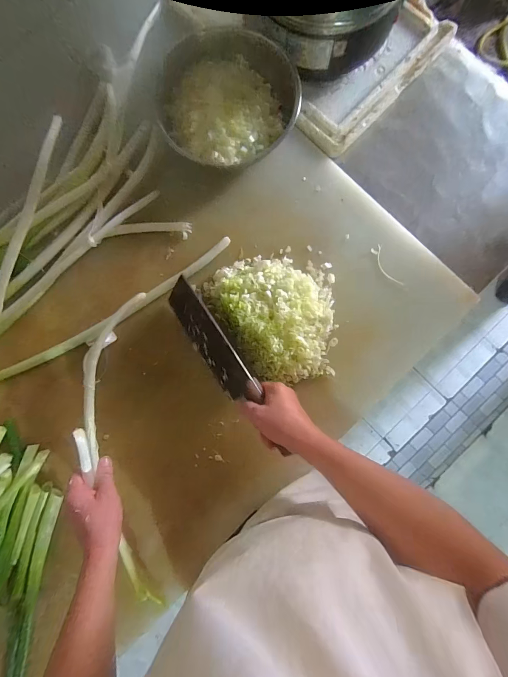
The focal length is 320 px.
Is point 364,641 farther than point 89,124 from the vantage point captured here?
No

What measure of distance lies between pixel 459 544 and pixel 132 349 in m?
0.51

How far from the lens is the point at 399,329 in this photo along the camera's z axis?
572 millimetres

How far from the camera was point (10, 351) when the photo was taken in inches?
21.20

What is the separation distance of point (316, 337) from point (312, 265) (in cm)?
12.9

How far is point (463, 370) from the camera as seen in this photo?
1296mm

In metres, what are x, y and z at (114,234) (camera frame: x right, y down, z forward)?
(-0.236, -0.175, 0.540)

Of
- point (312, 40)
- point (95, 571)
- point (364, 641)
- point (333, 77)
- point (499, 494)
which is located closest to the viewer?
point (364, 641)

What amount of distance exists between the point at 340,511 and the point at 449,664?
9.41 inches

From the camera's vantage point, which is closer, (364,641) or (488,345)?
(364,641)

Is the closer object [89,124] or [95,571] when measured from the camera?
[95,571]

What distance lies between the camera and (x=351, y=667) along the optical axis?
194 millimetres

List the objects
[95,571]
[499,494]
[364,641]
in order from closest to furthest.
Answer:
[364,641] → [95,571] → [499,494]

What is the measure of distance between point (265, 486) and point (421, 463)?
39.91 inches

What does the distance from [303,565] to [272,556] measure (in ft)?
0.11

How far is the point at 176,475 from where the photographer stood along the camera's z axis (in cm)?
53.6

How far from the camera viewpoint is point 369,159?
586 millimetres

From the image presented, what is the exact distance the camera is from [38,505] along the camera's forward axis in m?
0.52

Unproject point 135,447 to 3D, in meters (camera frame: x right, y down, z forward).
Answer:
(-0.201, 0.185, 0.543)

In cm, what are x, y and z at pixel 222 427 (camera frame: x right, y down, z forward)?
(-5.3, 15.1, 54.6)

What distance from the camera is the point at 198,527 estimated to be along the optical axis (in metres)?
0.52

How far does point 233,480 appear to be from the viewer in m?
0.53

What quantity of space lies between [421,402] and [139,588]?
1.19 meters
